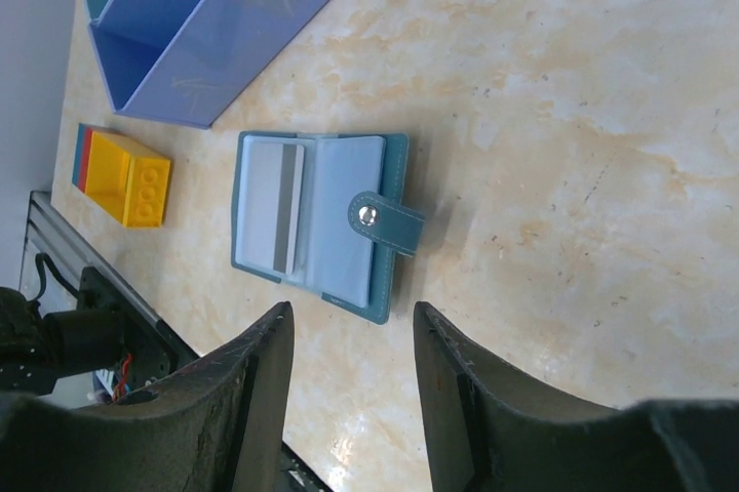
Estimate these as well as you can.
<question>how far is the yellow block in front of gripper along the direction its pointing
1: 8.3 inches
2: 5.1 inches</question>
<answer>1</answer>
<question>Please say if the yellow block is on the left or right of the tool.
1: right
2: left</question>
<answer>2</answer>
